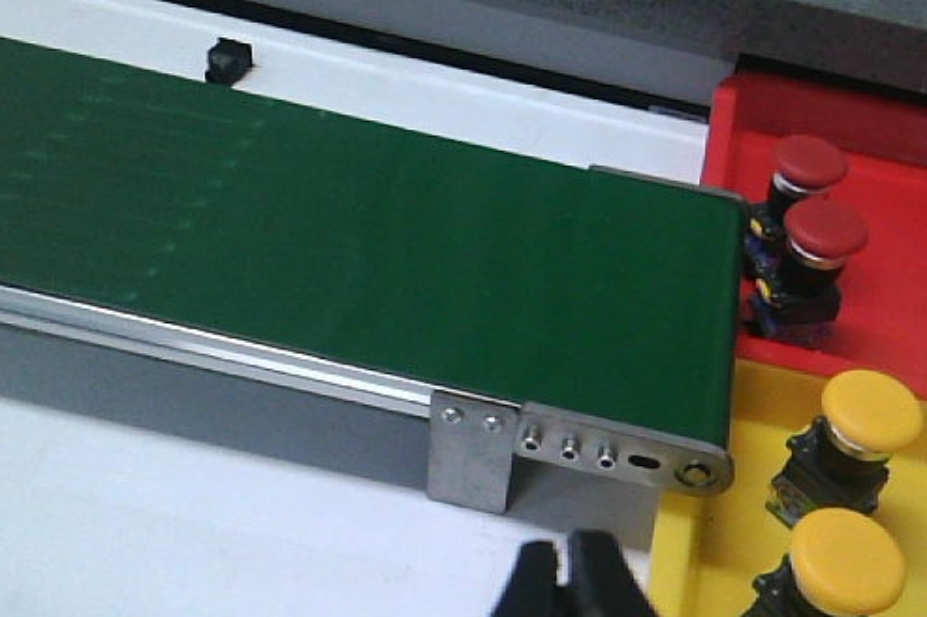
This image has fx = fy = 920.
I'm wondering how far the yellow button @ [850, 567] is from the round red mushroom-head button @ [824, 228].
approximately 17.4 cm

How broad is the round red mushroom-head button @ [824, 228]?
approximately 3.6 cm

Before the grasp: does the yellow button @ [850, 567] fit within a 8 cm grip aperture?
yes

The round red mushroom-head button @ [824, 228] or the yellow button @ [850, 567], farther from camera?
the round red mushroom-head button

